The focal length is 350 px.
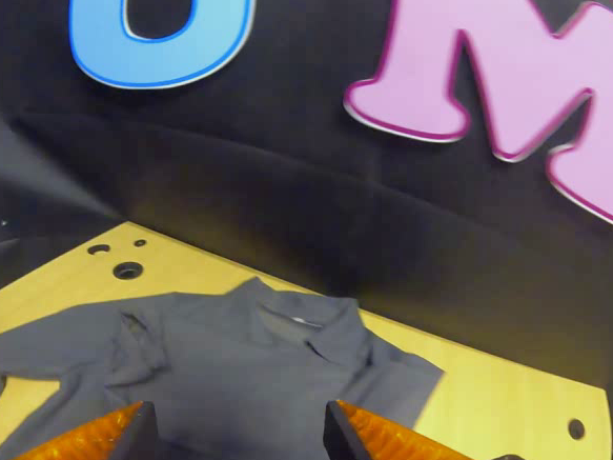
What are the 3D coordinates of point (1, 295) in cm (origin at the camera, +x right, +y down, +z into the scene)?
(-48.8, 10.7, 37.3)

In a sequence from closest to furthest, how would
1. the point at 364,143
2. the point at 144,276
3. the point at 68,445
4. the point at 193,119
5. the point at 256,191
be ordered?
the point at 68,445 < the point at 364,143 < the point at 193,119 < the point at 256,191 < the point at 144,276

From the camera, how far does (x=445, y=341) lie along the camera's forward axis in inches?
19.81

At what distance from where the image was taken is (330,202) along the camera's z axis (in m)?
0.425

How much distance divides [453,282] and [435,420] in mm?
210

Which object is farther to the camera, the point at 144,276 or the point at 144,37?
the point at 144,276

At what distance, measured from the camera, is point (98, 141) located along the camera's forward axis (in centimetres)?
49.4

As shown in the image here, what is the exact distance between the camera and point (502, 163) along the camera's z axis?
0.308 metres

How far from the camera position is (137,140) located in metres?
0.465

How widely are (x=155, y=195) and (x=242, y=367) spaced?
361mm

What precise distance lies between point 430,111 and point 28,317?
595 mm

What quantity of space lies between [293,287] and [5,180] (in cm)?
76.0

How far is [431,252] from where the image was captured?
1.361 ft

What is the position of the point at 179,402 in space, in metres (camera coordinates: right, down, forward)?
(-0.133, 0.214, 0.306)

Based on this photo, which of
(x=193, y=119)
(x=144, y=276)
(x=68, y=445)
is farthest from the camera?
(x=144, y=276)

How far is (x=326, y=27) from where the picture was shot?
284 mm

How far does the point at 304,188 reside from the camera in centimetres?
42.5

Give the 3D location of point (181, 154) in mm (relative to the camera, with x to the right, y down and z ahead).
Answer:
(-174, -128, 454)

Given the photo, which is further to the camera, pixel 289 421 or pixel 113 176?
pixel 113 176

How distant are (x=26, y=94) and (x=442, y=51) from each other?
77.3 cm

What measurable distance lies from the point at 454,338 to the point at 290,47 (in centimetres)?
52.0

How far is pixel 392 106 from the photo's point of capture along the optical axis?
314 mm

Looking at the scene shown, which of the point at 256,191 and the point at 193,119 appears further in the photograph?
the point at 256,191
